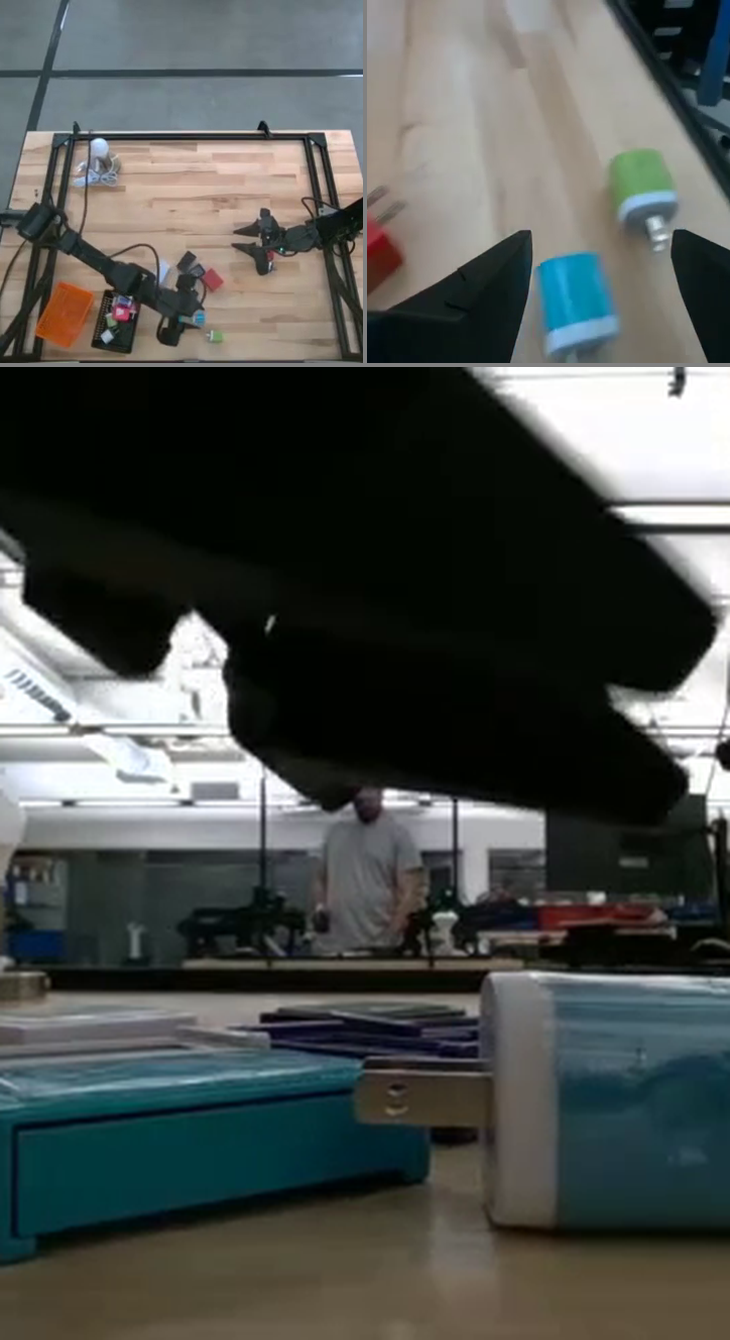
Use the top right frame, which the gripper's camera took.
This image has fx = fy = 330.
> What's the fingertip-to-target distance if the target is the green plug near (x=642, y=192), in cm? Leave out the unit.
5.8
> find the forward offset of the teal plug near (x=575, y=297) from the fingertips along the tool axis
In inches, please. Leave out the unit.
0.4
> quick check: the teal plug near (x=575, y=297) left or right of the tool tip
left
